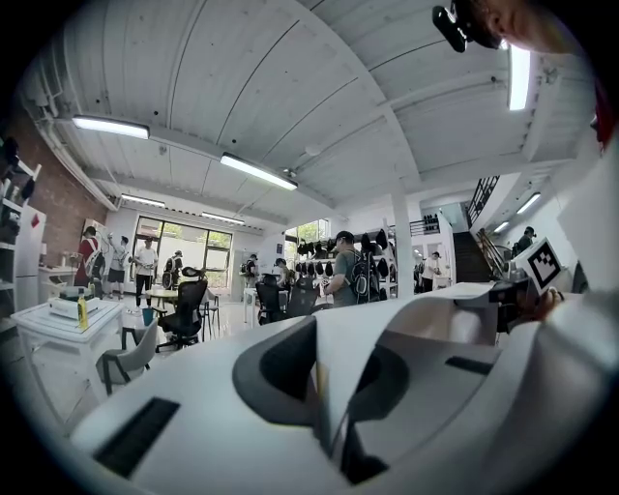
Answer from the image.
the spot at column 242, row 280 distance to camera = 436.2 cm
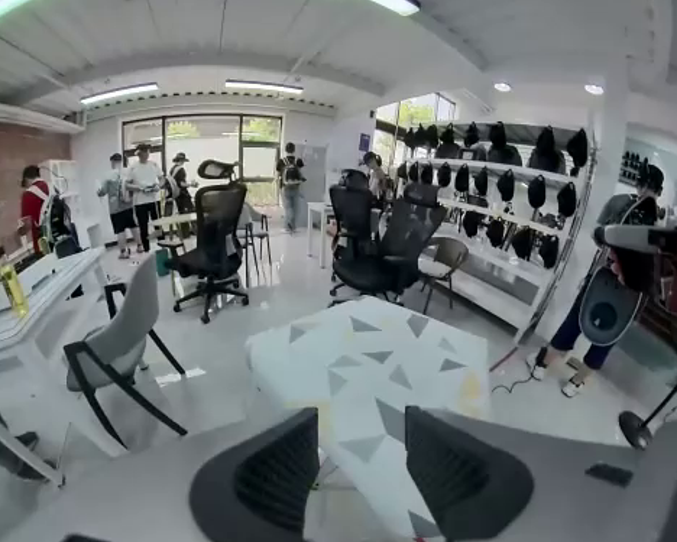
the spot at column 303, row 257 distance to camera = 309.7 cm
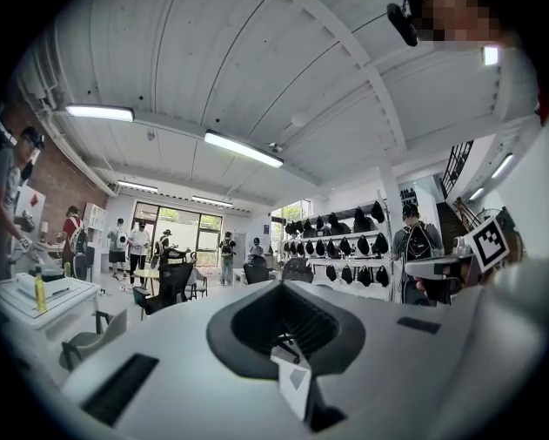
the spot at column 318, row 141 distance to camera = 185.5 cm
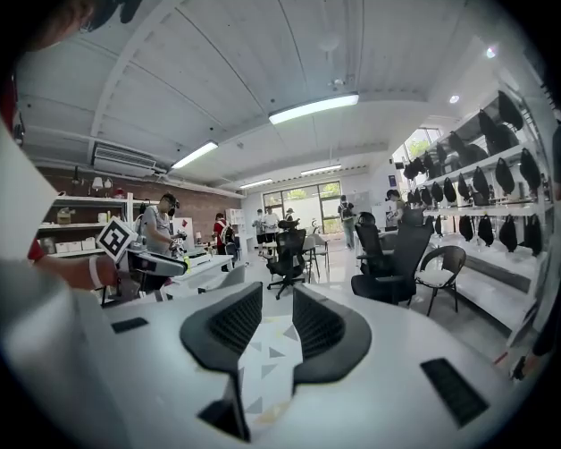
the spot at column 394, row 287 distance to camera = 80.4 cm
